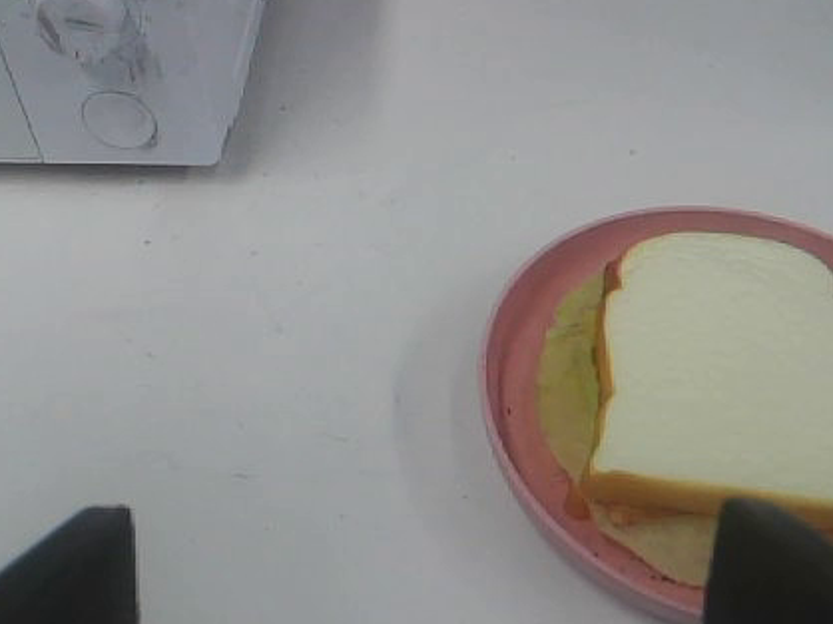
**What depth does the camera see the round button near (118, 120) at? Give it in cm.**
The depth is 49.6 centimetres.

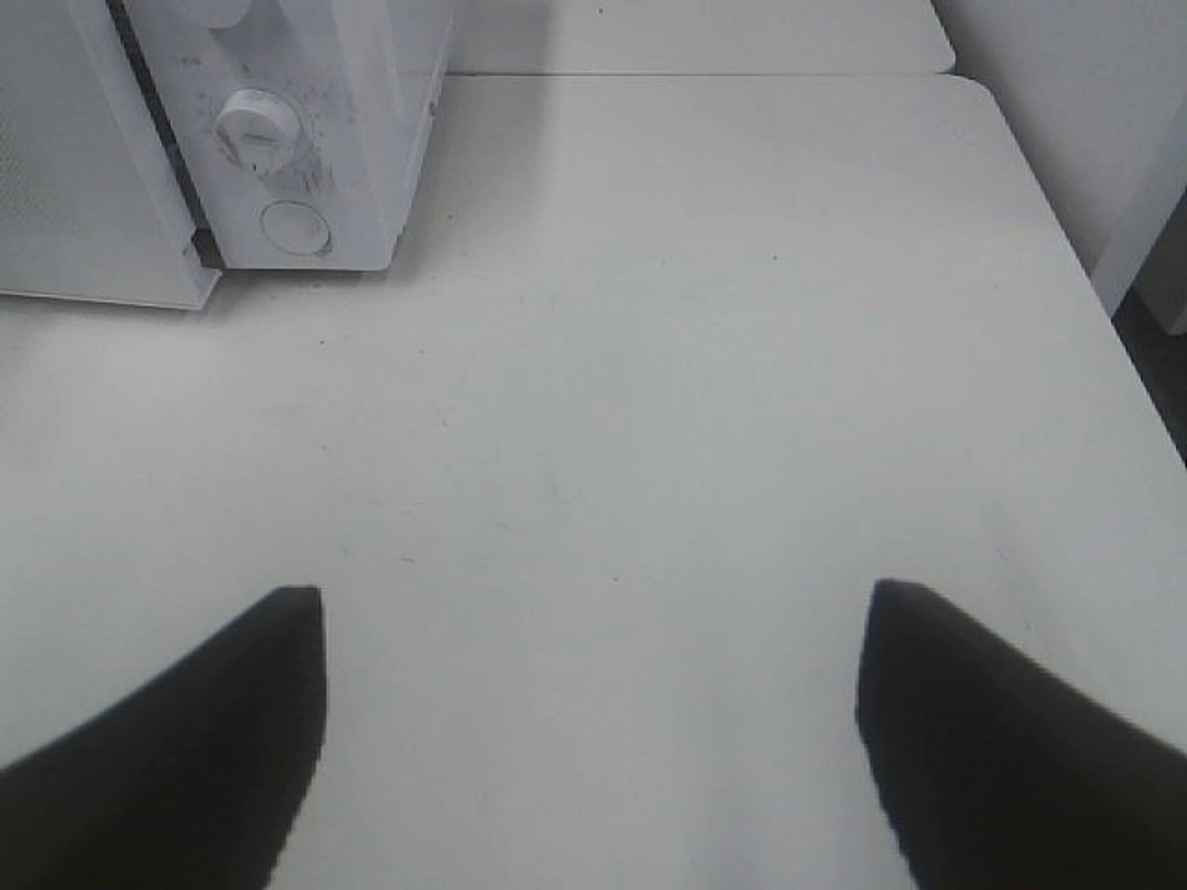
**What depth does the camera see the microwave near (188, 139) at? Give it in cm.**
The depth is 45.5 centimetres.

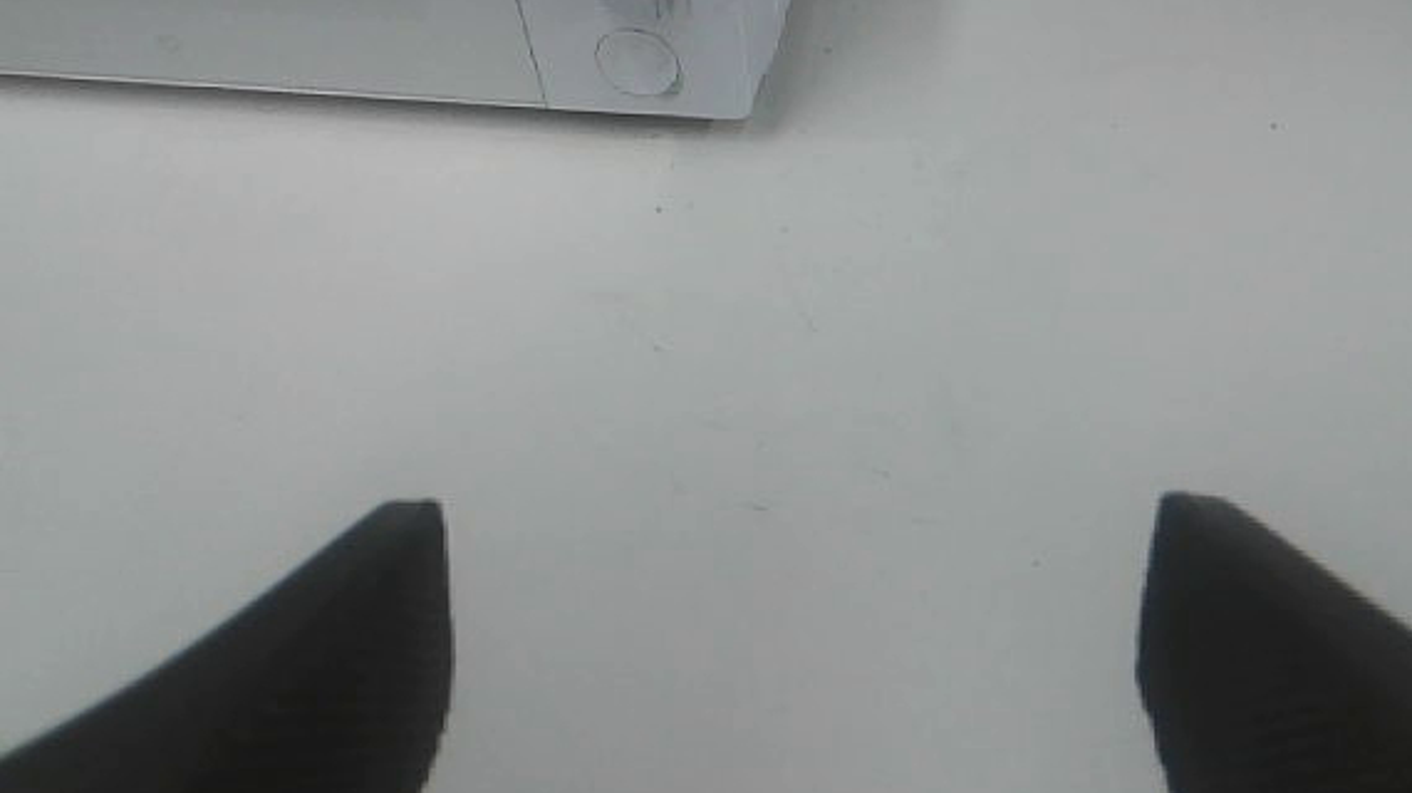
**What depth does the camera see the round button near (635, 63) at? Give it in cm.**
The depth is 51.5 centimetres.

